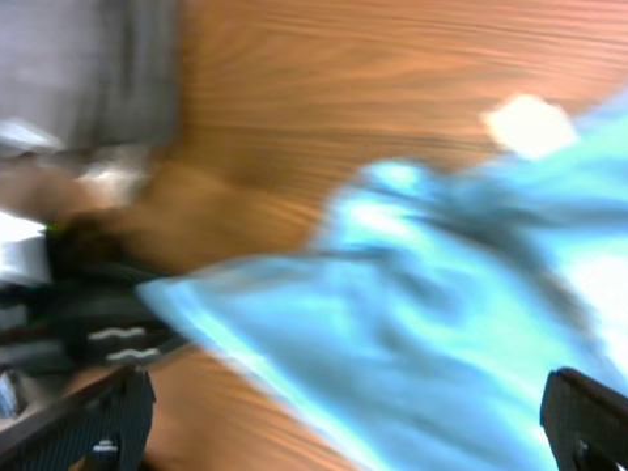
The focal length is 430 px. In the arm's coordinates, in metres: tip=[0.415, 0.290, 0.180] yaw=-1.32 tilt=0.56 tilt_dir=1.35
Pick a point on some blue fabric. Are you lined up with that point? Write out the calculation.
Blue fabric: at (495, 274)
Going straight down, the gripper lands at: (497, 244)
Gap right in the picture ≈ 0.001 m
Gap up in the picture ≈ -0.018 m
Picture right, in the arm's axes = (cos(yaw), sin(yaw)) = (cos(-1.32), sin(-1.32)) = (0.248, -0.969)
Picture up, in the arm's axes = (-sin(yaw), cos(yaw)) = (0.969, 0.248)
Move = gap right × picture right + gap up × picture up = 0.001 × (0.248, -0.969) + (-0.018) × (0.969, 0.248) = (-0.017, -0.005) m
New position = tip + move = (0.415, 0.290) + (-0.017, -0.005) = (0.398, 0.285) m
Length of the move = √((-0.017)² + (-0.005)²) = 0.018 m
Lined up (within 0.02 m)? 0.018 < 0.02, so yes
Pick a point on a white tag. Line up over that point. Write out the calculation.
White tag: at (529, 124)
Going straight down, the gripper lands at: (497, 244)
Gap right in the picture ≈ 0.012 m
Gap up in the picture ≈ 0.068 m
Picture right, in the arm's axes = (cos(yaw), sin(yaw)) = (cos(-1.32), sin(-1.32)) = (0.248, -0.969)
Picture up, in the arm's axes = (-sin(yaw), cos(yaw)) = (0.969, 0.248)
Move = gap right × picture right + gap up × picture up = 0.012 × (0.248, -0.969) + 0.068 × (0.969, 0.248) = (0.069, 0.005) m
New position = tip + move = (0.415, 0.290) + (0.069, 0.005) = (0.484, 0.295) m
Length of the move = √(0.069² + 0.005²) = 0.069 m
Lined up to begin with (within 0.02 m)? 0.069 ≥ 0.02, so no
